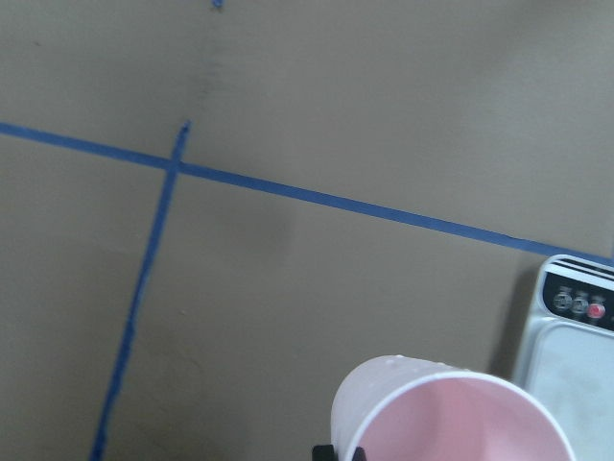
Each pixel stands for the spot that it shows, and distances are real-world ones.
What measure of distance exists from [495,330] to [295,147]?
23.6cm

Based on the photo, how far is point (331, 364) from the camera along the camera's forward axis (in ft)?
1.251

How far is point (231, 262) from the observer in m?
0.384

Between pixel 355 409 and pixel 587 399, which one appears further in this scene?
pixel 587 399

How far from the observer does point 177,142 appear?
0.389 meters

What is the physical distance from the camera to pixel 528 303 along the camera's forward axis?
15.34 inches

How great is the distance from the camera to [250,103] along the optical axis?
0.393 meters

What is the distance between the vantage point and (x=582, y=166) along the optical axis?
0.398 meters

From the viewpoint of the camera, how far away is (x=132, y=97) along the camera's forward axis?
1.280 ft

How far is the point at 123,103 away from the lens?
38.9 cm

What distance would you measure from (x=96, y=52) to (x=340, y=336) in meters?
0.327

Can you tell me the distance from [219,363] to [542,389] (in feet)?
0.863

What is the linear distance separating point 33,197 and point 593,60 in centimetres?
51.2

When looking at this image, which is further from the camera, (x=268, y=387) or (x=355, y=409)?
(x=268, y=387)

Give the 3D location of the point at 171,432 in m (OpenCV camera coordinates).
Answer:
(-0.114, 0.167, 0.373)

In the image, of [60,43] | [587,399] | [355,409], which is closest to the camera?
[355,409]

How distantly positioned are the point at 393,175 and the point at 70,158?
28.1 centimetres

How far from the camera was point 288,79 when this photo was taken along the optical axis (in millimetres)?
396

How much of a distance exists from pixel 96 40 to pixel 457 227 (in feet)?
1.172

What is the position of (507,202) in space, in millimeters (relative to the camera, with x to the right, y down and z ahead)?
(177, -27, 395)

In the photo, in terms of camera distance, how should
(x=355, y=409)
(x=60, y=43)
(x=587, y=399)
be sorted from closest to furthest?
(x=355, y=409) → (x=587, y=399) → (x=60, y=43)

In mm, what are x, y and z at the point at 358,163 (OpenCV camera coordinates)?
(45, -61, 393)

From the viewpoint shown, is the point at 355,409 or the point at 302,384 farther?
the point at 302,384
